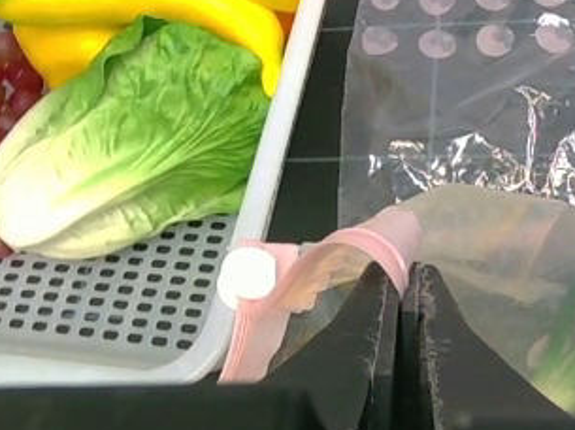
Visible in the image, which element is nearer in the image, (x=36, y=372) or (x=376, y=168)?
(x=36, y=372)

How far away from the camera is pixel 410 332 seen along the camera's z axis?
105mm

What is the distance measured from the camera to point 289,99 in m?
0.38

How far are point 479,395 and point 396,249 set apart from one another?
0.06 meters

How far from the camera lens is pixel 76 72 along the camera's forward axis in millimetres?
468

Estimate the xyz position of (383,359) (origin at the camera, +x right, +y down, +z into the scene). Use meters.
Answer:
(0.012, 0.018, 0.093)

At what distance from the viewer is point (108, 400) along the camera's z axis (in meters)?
0.04

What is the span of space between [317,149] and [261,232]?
0.466 ft

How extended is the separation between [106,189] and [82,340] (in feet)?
0.32

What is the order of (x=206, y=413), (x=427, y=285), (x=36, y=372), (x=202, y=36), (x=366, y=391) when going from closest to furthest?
(x=206, y=413) < (x=366, y=391) < (x=427, y=285) < (x=36, y=372) < (x=202, y=36)

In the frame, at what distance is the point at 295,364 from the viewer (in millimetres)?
92

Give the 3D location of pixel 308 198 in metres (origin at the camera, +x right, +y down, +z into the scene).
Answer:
(0.014, -0.010, 0.466)

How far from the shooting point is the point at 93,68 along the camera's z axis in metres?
0.41

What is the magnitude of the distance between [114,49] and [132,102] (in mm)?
29

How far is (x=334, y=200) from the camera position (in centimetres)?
46.0

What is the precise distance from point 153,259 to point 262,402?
44.6 centimetres

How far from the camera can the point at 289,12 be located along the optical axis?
44.3cm

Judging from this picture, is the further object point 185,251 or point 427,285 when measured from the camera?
point 185,251

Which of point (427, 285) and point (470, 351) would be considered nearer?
point (470, 351)

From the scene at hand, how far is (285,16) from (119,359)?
0.22 meters

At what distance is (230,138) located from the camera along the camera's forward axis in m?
0.43

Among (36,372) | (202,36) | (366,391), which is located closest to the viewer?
(366,391)

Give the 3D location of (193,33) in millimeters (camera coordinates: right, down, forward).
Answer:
(-50, -99, 414)
